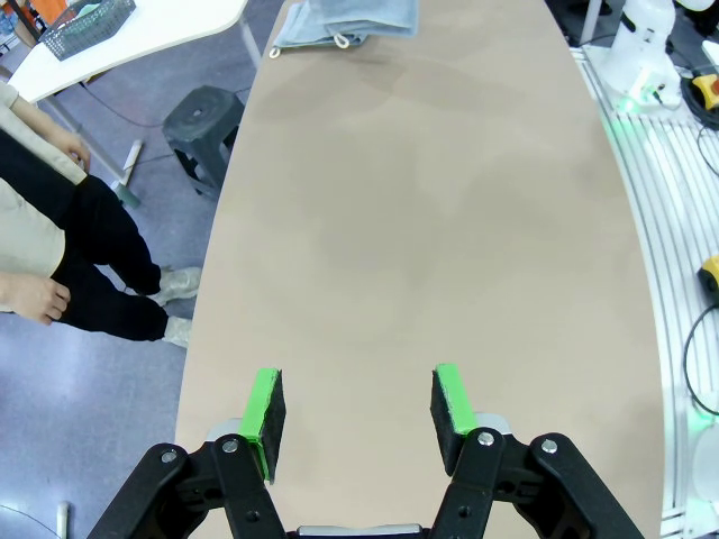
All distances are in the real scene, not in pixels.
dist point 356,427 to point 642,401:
33.8 cm
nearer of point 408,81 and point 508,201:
Point 508,201
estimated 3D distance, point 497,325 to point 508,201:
16.9 cm
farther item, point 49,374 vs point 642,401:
Point 49,374
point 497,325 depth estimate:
44.7 cm
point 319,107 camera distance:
62.2 cm
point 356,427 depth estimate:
42.8 cm
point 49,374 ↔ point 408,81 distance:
197.9 cm
